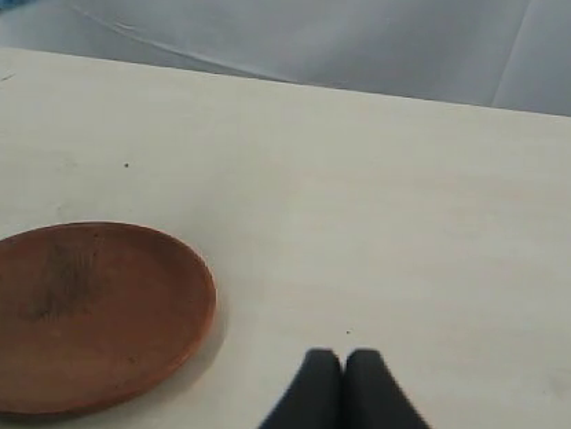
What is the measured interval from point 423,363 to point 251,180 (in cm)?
21.6

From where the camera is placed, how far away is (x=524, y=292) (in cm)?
42.4

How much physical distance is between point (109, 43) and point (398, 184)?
56.5 centimetres

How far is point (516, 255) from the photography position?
0.46m

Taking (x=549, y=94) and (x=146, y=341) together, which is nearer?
(x=146, y=341)

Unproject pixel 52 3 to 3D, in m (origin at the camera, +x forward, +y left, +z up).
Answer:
(0.920, 0.303, 0.276)

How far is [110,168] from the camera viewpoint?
531 mm

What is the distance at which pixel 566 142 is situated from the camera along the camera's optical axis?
1.991 ft

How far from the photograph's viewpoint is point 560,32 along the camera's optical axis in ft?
2.71

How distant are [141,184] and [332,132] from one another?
0.18 m

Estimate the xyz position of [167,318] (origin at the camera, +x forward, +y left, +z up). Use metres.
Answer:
(0.380, 0.066, -0.058)

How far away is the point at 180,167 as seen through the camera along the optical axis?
53.8 cm

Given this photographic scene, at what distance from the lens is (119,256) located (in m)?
0.42

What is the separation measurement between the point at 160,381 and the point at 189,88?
15.09 inches

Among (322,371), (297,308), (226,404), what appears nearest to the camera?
(322,371)

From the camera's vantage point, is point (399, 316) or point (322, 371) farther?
point (399, 316)

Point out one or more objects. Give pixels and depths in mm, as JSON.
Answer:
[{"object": "light grey backdrop", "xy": [435, 8], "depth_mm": 846}]

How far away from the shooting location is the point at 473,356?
37.6cm
